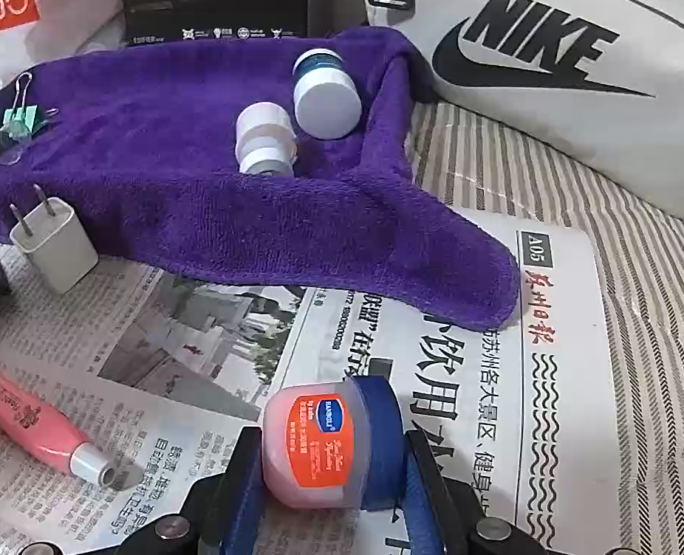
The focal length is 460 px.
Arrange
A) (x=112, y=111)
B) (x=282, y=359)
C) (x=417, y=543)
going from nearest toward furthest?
(x=417, y=543) < (x=282, y=359) < (x=112, y=111)

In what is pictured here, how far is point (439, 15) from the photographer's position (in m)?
0.27

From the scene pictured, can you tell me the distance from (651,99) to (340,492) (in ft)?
0.85

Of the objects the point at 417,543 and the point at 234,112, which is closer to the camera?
the point at 417,543

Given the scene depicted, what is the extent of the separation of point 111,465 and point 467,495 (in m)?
0.09

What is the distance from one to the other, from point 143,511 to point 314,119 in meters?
0.20

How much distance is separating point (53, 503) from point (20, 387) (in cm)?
4.2

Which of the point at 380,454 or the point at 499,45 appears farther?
the point at 499,45

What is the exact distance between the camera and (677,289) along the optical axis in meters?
0.18

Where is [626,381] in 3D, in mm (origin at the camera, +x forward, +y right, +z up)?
(141, 106, -35)

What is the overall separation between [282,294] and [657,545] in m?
0.16

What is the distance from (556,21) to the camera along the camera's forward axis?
219 millimetres

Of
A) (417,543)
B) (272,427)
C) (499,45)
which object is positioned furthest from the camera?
(499,45)

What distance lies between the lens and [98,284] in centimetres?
16.9

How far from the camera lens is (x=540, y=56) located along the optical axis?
0.771ft

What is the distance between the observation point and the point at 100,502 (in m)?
0.10

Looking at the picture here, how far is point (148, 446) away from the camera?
0.12 metres

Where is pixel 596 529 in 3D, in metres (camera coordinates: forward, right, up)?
(0.101, 0.075, -0.071)

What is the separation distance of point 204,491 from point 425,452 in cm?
5.2

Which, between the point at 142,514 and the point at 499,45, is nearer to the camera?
the point at 142,514

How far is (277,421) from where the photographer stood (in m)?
0.11

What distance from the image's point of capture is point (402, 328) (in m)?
0.15

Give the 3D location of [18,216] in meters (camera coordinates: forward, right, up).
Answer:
(0.156, -0.136, 0.030)
